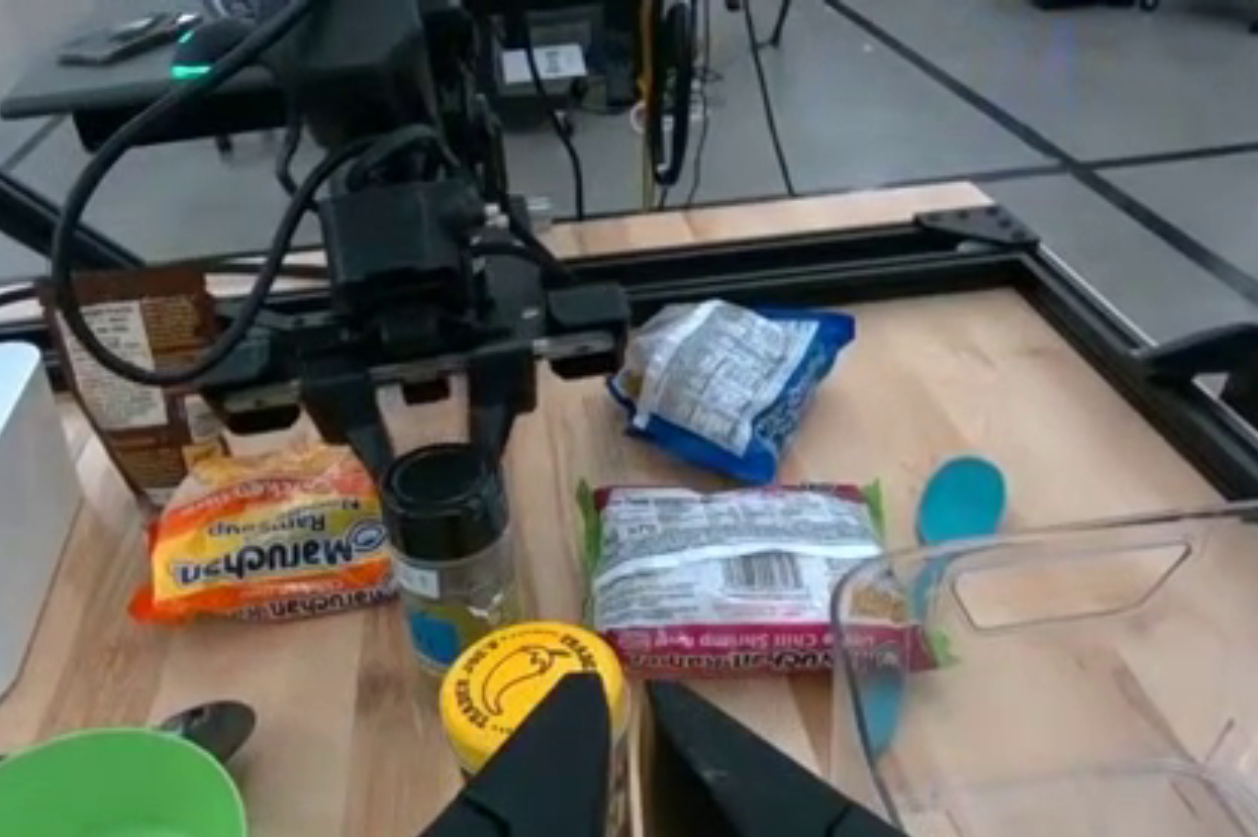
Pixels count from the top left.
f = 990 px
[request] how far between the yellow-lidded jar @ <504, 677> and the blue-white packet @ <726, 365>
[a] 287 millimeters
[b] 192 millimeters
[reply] a
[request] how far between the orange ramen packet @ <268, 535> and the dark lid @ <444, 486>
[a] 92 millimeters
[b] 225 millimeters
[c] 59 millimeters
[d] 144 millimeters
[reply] d
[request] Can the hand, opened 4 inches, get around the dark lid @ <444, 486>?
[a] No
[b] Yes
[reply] b
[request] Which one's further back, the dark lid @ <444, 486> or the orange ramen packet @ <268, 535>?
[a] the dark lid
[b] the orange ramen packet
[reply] b
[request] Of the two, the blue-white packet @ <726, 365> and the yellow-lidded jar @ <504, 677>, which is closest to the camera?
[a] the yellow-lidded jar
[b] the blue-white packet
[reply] a
